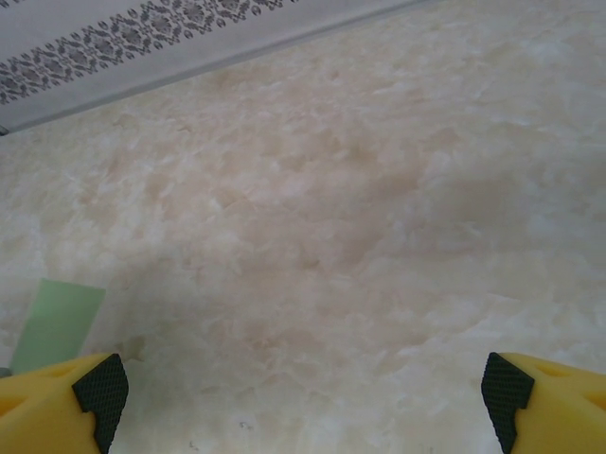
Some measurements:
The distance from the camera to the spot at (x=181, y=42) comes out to 0.59 metres.
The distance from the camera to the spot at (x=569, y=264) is 0.28 metres.
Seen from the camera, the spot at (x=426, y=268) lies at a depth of 0.32 metres.
